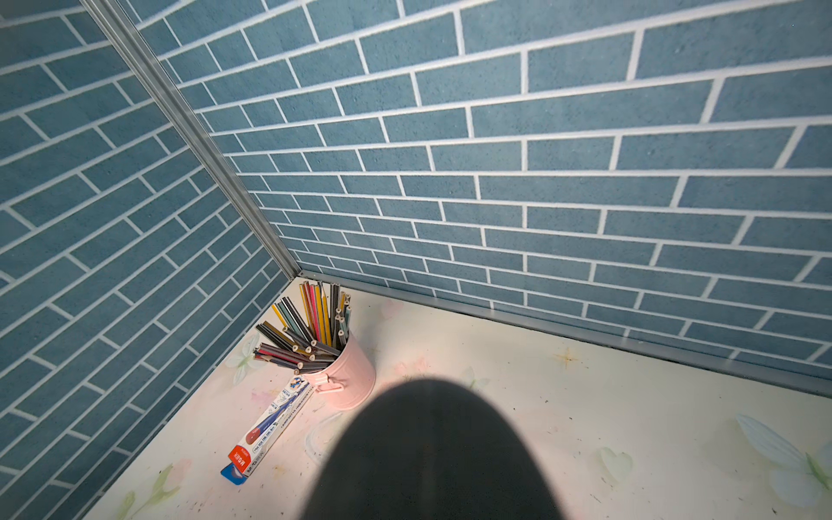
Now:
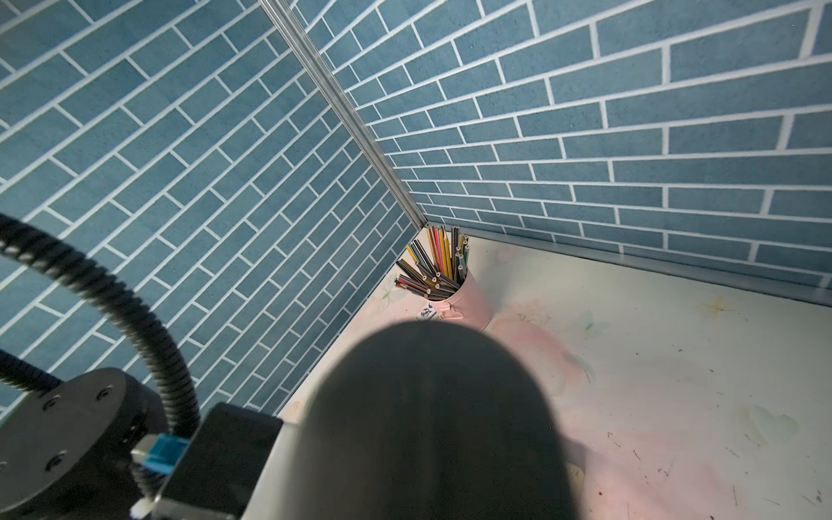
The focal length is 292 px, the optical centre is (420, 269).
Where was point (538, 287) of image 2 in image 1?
[423, 345]
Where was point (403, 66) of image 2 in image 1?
[275, 101]
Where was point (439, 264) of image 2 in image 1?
[315, 327]
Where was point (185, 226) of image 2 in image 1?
out of view
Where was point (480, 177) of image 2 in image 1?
[362, 228]
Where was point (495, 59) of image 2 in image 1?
[379, 117]
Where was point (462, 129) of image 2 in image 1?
[343, 178]
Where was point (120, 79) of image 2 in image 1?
out of view
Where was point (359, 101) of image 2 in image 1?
[215, 126]
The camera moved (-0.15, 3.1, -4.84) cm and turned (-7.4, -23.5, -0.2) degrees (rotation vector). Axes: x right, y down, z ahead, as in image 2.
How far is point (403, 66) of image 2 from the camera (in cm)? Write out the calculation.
In image 1: (275, 101)
Lens distortion: small, but non-square pixels can throw off triangulation
Depth ≈ 52.7 cm
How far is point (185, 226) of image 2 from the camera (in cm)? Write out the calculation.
In image 1: out of view, so can't triangulate
Depth ≈ 59.1 cm
